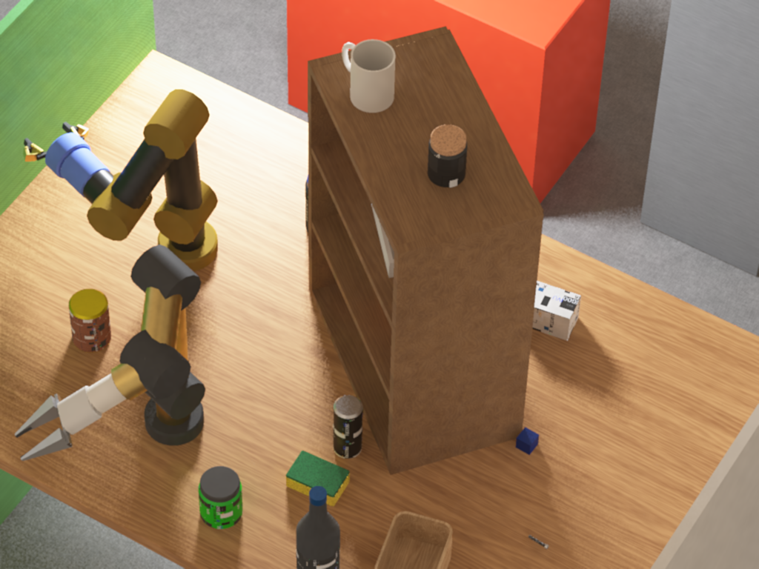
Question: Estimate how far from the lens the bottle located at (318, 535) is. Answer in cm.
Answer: From the lens, the bottle located at (318, 535) is about 472 cm away.

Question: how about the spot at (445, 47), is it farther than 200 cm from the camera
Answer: yes

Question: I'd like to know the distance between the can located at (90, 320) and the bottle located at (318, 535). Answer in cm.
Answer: distance from the can located at (90, 320) to the bottle located at (318, 535) is roughly 70 cm

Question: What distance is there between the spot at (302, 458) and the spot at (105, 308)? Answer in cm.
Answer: The vector from the spot at (302, 458) to the spot at (105, 308) has a length of 47 cm.

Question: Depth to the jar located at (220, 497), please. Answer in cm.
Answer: The estimated depth of the jar located at (220, 497) from the camera is 490 cm.

